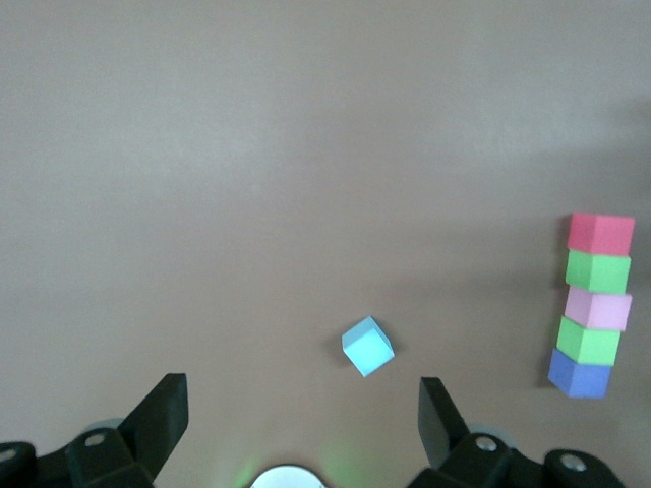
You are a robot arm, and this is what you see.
Where would the column be in the camera's coordinate system (x forward, y right, z down)? Give x, y, z in centimetres. 62.1, 42.8, 9.6
